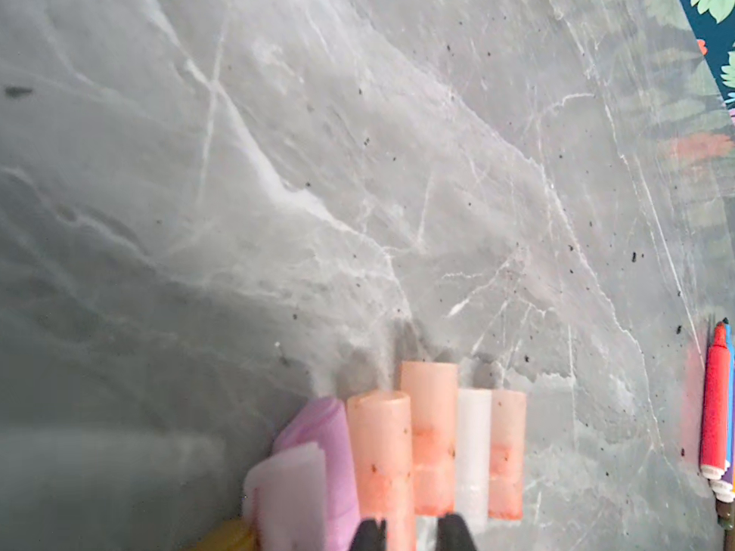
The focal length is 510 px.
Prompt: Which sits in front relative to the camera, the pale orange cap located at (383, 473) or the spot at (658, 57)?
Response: When the pale orange cap located at (383, 473) and the spot at (658, 57) are compared by distance to the camera, the closer is the pale orange cap located at (383, 473).

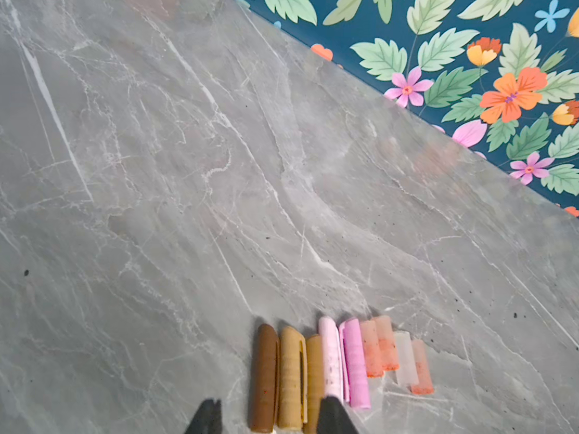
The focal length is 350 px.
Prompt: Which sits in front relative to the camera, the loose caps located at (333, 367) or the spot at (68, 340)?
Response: When the loose caps located at (333, 367) and the spot at (68, 340) are compared by distance to the camera, the closer is the spot at (68, 340).

